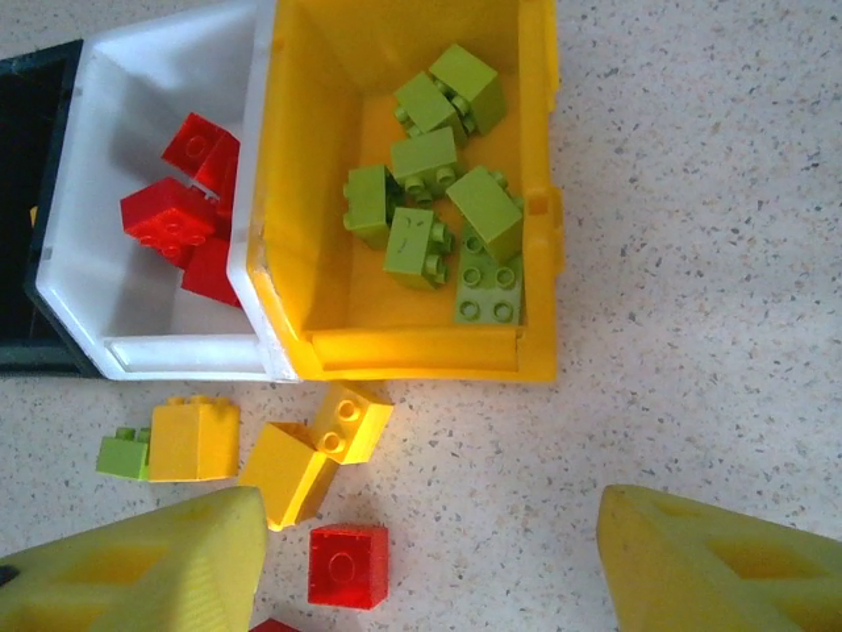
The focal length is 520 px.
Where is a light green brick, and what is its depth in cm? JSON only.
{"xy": [419, 240], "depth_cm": 23.7}
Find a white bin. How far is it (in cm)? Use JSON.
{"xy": [200, 59], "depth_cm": 27.4}
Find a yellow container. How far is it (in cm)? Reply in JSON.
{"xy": [332, 137], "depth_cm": 26.2}
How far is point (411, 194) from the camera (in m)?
0.256
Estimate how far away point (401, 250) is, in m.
0.239
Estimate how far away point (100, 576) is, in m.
0.069
